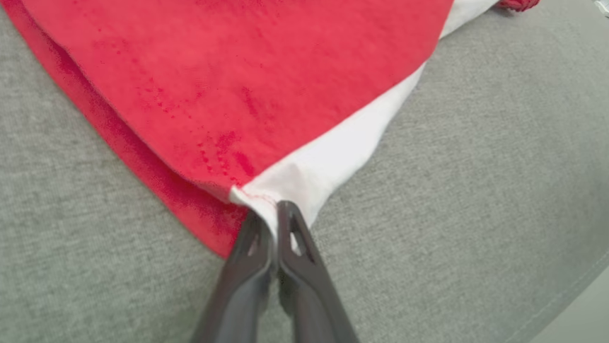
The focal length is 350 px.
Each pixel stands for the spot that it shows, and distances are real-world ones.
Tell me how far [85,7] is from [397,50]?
0.378ft

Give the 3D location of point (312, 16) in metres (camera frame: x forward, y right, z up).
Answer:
(0.137, 0.003, 0.060)

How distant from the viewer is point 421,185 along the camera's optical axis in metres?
0.14

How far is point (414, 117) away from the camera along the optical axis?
0.494ft

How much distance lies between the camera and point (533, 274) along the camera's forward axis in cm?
15.8

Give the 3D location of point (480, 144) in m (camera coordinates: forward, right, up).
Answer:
(0.169, 0.081, 0.012)

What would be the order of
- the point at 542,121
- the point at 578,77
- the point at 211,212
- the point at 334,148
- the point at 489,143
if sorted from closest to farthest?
the point at 211,212 < the point at 334,148 < the point at 489,143 < the point at 542,121 < the point at 578,77

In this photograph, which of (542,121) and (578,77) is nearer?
(542,121)

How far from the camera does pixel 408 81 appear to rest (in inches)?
5.87

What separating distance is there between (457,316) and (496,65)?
146mm

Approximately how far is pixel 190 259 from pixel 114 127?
0.04 metres

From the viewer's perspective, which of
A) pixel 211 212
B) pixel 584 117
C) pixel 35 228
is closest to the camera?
pixel 35 228

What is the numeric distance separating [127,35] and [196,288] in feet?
0.25

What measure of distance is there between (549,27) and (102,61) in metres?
0.32

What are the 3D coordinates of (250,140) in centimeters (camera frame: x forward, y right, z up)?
(10.5, -1.6, 1.0)

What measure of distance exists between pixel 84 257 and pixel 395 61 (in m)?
0.13

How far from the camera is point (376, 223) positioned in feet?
0.40

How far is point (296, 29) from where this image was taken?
0.430ft

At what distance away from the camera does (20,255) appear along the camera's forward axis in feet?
0.22

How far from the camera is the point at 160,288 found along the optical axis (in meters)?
0.08

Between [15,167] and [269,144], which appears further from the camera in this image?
[269,144]

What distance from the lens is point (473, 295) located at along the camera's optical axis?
13.4 centimetres

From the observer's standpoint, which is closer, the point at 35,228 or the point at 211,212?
the point at 35,228
